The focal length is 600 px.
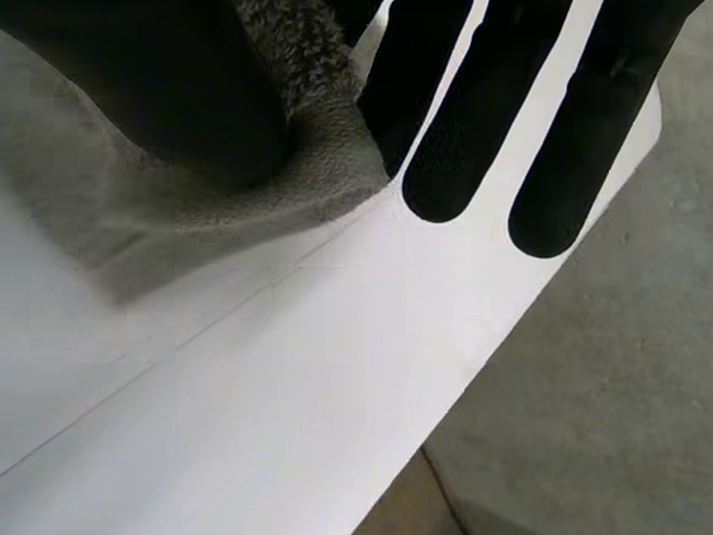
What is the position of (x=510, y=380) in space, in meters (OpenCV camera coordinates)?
(0.268, 0.196, 1.043)

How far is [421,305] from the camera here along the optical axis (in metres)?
0.337

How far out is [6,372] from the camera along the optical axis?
19.9cm

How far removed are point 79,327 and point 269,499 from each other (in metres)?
0.114

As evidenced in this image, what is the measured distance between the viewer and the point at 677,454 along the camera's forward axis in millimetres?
900

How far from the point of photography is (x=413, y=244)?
0.335m

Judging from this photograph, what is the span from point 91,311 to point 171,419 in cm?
5.4

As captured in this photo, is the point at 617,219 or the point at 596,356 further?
the point at 596,356

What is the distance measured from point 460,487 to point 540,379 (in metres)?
0.438

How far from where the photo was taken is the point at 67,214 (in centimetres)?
21.2

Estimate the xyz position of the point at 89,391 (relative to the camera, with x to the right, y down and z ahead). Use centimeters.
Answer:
(-9.6, 4.4, 21.6)

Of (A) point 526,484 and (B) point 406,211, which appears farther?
(A) point 526,484

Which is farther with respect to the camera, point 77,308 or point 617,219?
point 617,219

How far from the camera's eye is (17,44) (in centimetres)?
20.4

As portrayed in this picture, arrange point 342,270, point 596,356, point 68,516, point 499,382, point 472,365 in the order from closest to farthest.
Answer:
point 68,516
point 342,270
point 472,365
point 596,356
point 499,382

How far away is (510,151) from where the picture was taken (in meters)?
0.411

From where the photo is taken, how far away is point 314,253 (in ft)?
0.945

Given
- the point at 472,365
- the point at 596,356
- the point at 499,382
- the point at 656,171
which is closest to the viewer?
the point at 472,365

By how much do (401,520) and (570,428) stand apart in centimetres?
41.6

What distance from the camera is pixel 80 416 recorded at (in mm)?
214

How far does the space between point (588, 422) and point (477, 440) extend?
268mm

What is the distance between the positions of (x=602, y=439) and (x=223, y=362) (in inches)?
35.09

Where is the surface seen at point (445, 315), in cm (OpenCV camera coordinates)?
(5.2, 2.8, 35.0)
